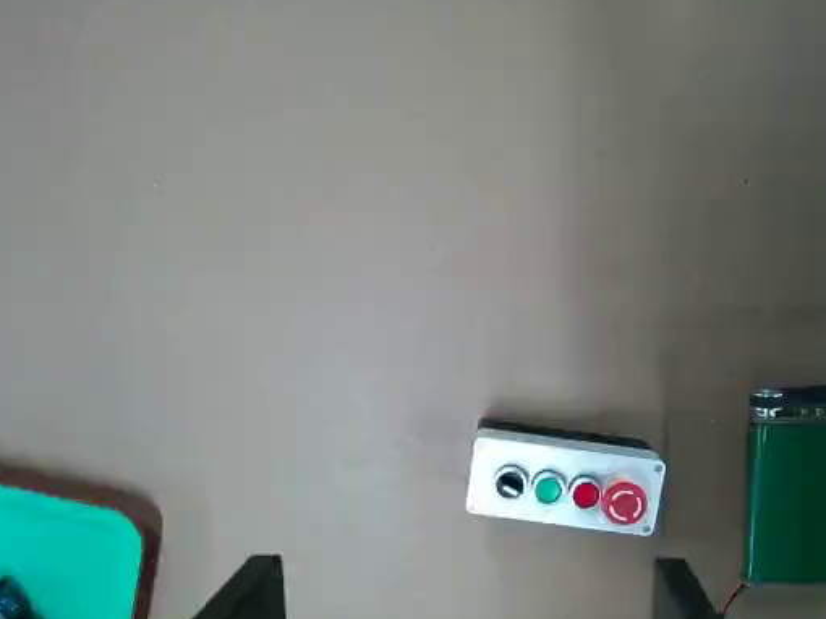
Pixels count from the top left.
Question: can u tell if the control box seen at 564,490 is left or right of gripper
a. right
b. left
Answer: a.

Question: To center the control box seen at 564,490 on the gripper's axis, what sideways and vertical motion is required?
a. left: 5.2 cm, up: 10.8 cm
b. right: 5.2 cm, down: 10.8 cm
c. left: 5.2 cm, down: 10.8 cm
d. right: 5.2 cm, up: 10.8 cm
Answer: b.

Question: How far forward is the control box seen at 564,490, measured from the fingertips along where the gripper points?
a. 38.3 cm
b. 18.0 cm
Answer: a.

